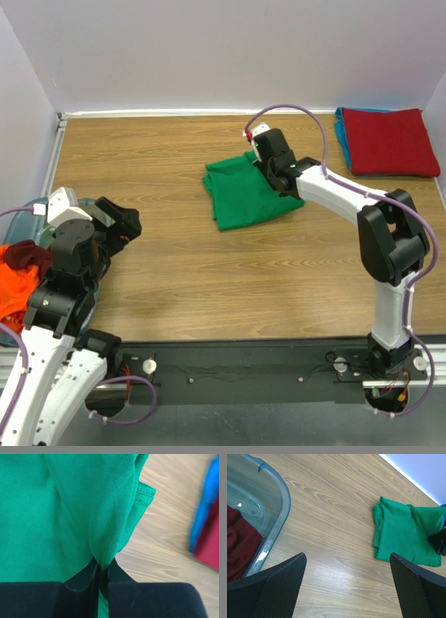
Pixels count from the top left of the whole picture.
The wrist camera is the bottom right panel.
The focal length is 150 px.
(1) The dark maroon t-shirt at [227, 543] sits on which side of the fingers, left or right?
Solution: The answer is left.
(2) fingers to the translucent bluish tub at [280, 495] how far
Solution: About 7.8 in from the translucent bluish tub at [280, 495].
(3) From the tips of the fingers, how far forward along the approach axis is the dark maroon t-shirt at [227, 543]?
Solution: The dark maroon t-shirt at [227, 543] is 2.3 in ahead.
